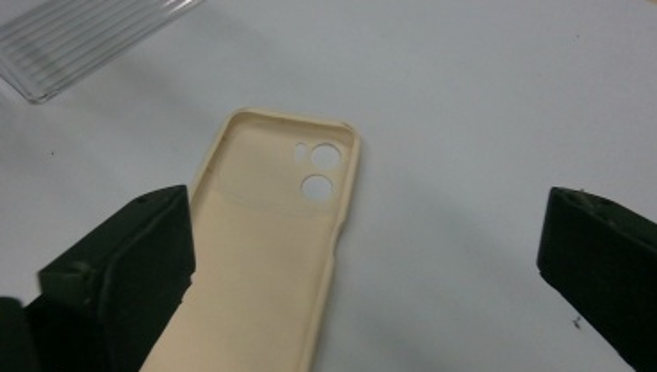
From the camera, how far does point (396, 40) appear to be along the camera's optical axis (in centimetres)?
26.2

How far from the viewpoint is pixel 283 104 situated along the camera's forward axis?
0.240 metres

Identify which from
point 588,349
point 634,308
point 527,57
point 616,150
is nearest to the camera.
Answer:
point 634,308

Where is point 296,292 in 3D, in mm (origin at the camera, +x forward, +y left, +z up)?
(185, 15, -51)

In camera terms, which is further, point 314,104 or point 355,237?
point 314,104

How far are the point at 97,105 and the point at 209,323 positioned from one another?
161mm

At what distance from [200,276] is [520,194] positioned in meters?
0.170

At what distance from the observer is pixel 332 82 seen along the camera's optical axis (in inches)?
9.67

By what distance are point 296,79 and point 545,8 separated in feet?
0.611

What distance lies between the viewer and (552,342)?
0.170 m

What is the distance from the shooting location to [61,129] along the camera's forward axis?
23.8cm

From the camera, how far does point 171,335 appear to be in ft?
0.584

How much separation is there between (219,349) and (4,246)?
13.1 centimetres

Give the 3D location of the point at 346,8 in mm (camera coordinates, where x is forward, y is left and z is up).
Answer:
(280, -13, 130)

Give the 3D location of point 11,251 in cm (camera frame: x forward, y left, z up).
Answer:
(20.1, 16.5, -3.4)

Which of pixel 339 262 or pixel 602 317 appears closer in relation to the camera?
pixel 602 317

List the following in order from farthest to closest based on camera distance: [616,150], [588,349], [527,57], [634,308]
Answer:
1. [527,57]
2. [616,150]
3. [588,349]
4. [634,308]

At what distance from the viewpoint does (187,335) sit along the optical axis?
178mm

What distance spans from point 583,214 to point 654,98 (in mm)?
215

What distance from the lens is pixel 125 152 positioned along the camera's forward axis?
8.96 inches

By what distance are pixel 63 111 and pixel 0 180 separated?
5.4 cm

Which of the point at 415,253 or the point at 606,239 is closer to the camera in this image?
the point at 606,239

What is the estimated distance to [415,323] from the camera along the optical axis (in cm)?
17.6
